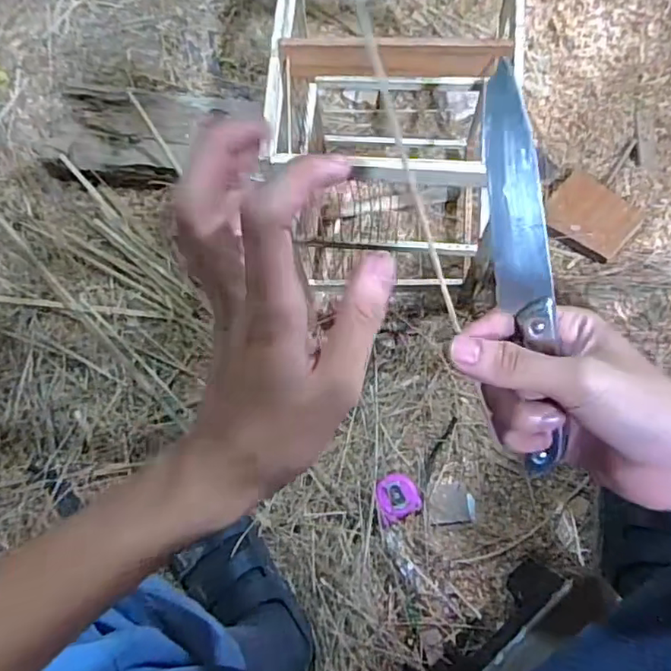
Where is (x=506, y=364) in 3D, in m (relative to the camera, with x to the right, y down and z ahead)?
(0.079, 0.014, 0.255)

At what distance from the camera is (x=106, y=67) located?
3.155ft

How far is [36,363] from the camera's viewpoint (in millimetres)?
838

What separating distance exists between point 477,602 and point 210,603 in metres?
0.329

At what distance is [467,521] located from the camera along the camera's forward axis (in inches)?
28.95

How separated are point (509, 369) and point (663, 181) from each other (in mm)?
734

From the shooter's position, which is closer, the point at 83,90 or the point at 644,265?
the point at 644,265

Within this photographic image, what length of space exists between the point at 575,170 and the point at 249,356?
2.417 ft

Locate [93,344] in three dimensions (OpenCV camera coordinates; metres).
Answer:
(-0.336, 0.017, 0.836)

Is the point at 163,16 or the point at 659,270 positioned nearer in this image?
the point at 659,270

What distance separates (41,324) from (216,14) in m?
0.542

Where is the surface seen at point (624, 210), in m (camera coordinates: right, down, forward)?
(0.399, -0.169, 0.763)

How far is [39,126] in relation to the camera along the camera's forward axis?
3.133 feet

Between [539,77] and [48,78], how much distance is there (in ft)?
2.511

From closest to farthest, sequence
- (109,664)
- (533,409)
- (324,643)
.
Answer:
(533,409) < (109,664) < (324,643)

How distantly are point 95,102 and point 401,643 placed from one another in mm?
877

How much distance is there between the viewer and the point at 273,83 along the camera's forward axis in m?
0.516

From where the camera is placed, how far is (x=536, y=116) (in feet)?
2.865

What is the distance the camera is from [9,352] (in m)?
0.844

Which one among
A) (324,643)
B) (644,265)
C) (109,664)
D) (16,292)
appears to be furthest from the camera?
(16,292)

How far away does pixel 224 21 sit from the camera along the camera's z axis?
0.945 m

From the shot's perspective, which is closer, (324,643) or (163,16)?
(324,643)

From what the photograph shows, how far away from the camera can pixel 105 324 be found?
0.840m
